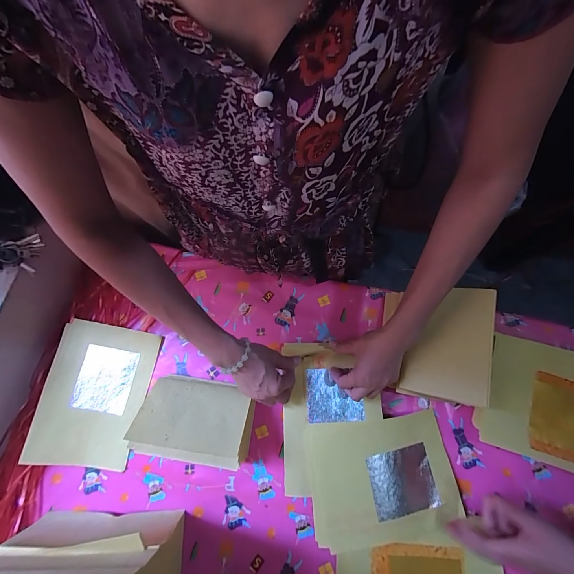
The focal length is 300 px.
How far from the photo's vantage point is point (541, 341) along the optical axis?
51.4cm

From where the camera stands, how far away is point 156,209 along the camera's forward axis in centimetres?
58.3

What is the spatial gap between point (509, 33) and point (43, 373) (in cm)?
74.5

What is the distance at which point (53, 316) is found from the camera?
21.12 inches

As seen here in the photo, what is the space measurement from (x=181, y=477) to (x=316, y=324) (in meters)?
0.351

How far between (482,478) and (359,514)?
0.703 feet

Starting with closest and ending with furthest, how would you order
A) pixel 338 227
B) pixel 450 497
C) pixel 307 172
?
pixel 307 172, pixel 338 227, pixel 450 497

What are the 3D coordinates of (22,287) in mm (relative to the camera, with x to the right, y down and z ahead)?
(-424, 2, 477)

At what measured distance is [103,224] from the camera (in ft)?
1.019

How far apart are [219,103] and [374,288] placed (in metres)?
0.446

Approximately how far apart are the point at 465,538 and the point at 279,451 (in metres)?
0.283

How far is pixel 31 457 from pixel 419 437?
63.8 cm

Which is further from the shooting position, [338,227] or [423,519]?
[423,519]

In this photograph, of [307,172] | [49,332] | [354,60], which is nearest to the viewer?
[354,60]

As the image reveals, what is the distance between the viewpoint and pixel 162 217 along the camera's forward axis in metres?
0.608

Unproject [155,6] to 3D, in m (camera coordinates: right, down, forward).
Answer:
(-0.068, -0.147, 0.155)

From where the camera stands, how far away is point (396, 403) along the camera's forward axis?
0.510m

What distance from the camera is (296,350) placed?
53.5 cm

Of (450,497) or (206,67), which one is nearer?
(206,67)

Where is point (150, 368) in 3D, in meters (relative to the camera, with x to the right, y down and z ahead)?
(-0.253, 0.152, 0.553)

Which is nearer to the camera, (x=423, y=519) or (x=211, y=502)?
(x=423, y=519)

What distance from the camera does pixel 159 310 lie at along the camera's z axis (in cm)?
35.3

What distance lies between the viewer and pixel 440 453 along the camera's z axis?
0.483 m
